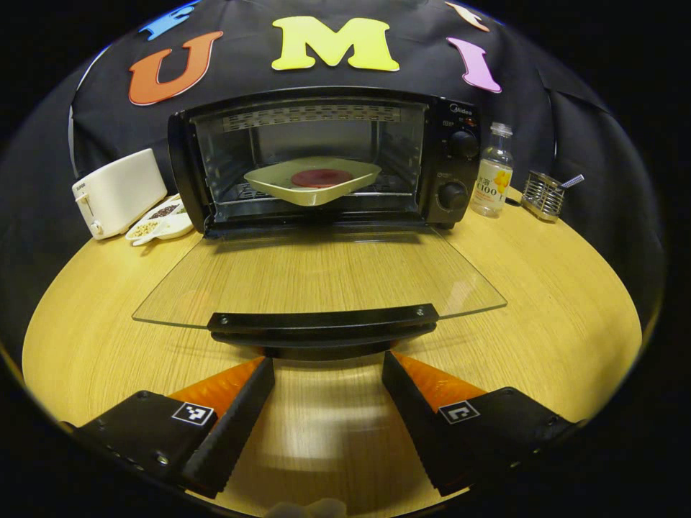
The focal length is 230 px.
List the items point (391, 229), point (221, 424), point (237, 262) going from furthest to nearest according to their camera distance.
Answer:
1. point (391, 229)
2. point (237, 262)
3. point (221, 424)

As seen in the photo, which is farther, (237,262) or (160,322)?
(237,262)

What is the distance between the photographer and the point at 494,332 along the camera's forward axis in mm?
149

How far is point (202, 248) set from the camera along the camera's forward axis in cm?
24.6

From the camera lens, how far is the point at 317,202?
0.21m

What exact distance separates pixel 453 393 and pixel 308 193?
7.98 inches

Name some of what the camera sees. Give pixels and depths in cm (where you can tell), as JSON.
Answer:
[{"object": "black electric oven", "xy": [448, 155], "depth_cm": 19.4}, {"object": "white toaster", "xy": [116, 191]}, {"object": "spoon", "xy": [574, 180]}, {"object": "small glass bottle", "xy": [492, 173]}, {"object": "round dark-red food", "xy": [322, 177], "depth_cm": 26.4}, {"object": "pale plate", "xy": [275, 184]}]

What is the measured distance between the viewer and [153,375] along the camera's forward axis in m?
0.11

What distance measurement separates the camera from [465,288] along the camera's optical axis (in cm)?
19.0

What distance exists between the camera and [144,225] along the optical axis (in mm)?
269

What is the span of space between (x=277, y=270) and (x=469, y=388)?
0.19 metres

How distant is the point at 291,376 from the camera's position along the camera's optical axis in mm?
129

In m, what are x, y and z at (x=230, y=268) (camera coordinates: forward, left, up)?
(0.216, 0.118, -0.011)

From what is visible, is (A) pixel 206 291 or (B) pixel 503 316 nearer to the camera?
(B) pixel 503 316

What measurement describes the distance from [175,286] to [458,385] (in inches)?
10.12

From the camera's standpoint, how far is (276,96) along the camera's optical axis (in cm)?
14.7

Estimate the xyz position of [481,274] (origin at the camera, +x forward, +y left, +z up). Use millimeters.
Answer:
(206, -139, -17)

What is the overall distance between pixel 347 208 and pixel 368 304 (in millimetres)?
120
